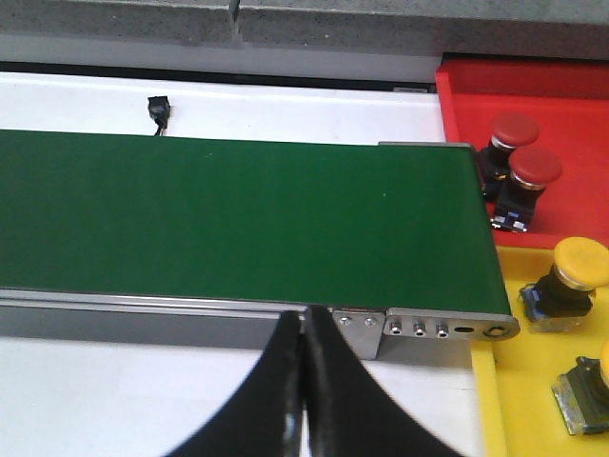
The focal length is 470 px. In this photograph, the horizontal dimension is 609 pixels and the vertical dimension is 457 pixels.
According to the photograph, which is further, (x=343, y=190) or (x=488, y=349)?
(x=343, y=190)

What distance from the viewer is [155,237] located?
32.4 centimetres

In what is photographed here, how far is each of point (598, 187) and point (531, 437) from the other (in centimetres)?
24.9

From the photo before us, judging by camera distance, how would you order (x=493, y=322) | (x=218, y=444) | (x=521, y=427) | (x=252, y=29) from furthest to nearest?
(x=252, y=29) → (x=521, y=427) → (x=493, y=322) → (x=218, y=444)

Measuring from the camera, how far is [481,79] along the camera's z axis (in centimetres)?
51.4

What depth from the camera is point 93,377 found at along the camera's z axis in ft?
1.104

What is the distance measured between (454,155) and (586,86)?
0.247 meters

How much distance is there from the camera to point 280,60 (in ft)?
1.743

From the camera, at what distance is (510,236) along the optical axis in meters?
0.368

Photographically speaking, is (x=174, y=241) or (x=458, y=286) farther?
(x=174, y=241)

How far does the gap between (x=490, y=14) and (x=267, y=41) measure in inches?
8.78

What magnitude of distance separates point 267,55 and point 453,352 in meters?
0.365

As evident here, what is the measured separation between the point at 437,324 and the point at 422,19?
12.38 inches

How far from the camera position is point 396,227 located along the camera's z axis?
12.96 inches

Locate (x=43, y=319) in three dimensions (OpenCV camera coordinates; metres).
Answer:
(-0.177, 0.070, 0.324)

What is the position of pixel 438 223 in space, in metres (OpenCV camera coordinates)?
(0.096, 0.004, 0.331)

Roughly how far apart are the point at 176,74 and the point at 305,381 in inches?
21.04

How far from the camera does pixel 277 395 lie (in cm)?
7.6

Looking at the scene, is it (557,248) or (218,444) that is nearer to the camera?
(218,444)

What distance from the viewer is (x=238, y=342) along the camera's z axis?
0.337 meters

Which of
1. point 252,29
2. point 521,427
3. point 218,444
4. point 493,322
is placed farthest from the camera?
point 252,29

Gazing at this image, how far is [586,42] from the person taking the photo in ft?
1.522

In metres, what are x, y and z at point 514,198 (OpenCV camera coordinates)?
(0.169, -0.015, 0.374)
